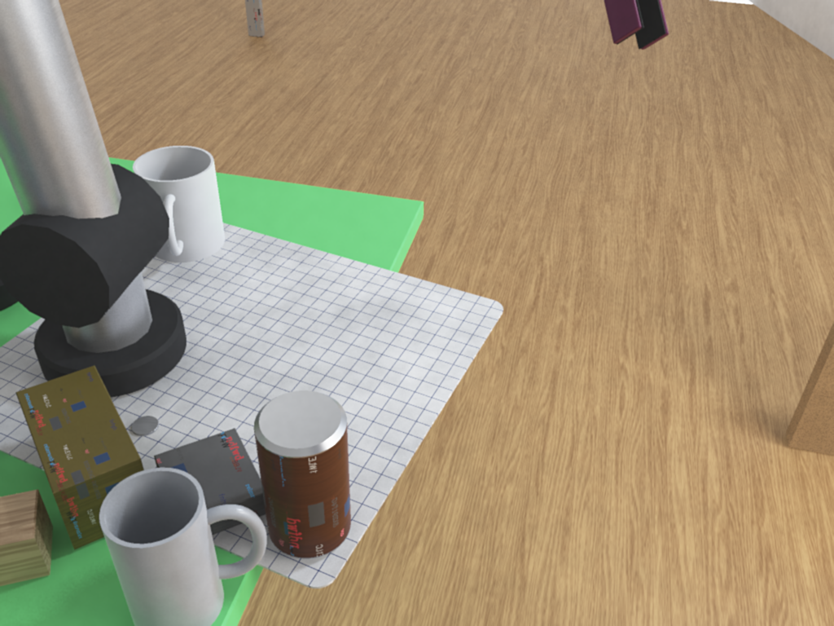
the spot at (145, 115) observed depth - 3.15 m
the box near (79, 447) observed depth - 0.62 m
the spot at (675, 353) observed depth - 2.08 m
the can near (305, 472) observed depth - 0.56 m
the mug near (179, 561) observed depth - 0.52 m
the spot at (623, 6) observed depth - 0.51 m
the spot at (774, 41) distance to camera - 4.03 m
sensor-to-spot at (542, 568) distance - 1.55 m
